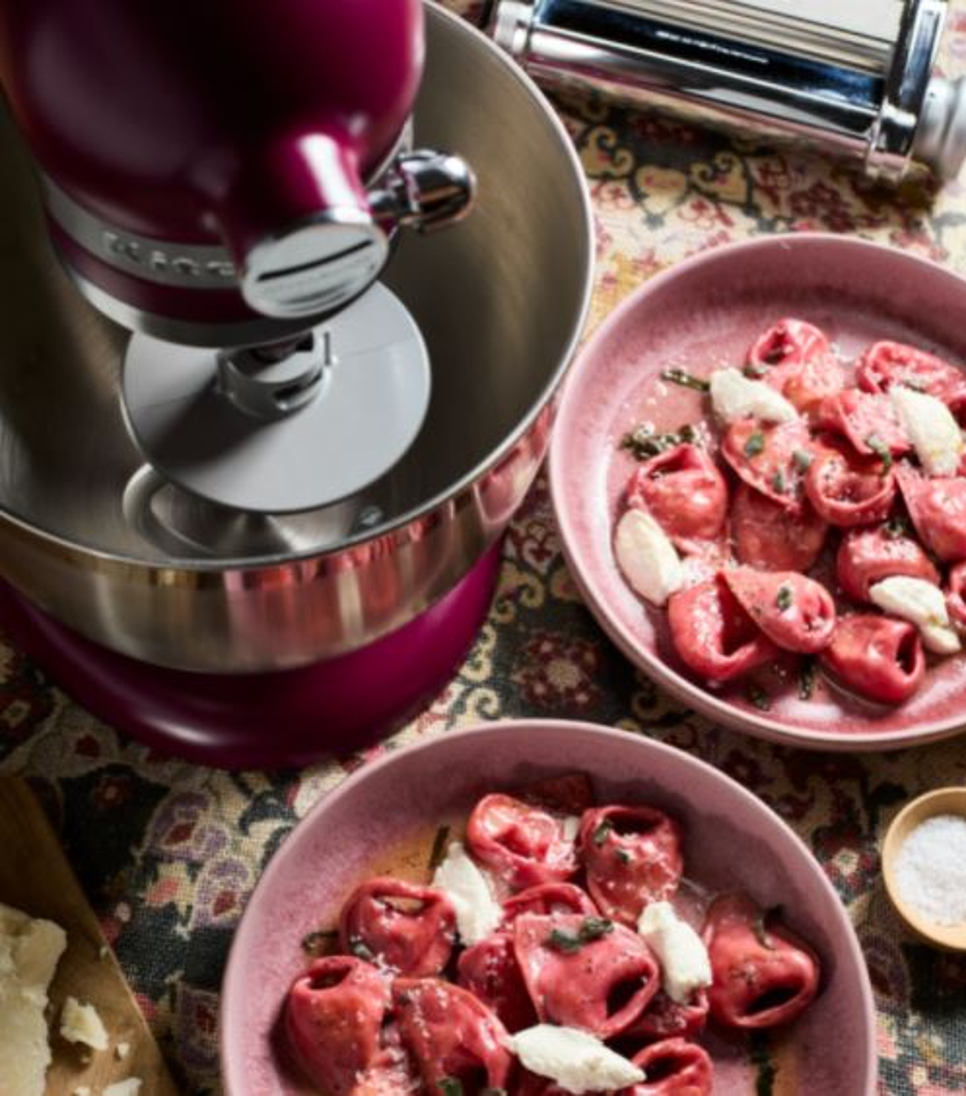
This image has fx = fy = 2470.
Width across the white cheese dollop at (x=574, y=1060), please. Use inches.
Somewhere near 0.8 inches.

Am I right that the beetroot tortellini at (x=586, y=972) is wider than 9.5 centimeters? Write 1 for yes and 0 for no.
0

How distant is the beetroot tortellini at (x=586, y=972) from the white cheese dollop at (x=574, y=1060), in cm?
Roughly 3.6 centimeters.

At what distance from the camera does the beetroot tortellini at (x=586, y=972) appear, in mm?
912 millimeters or so.

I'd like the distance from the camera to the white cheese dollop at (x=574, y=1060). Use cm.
Around 89.0 centimeters.

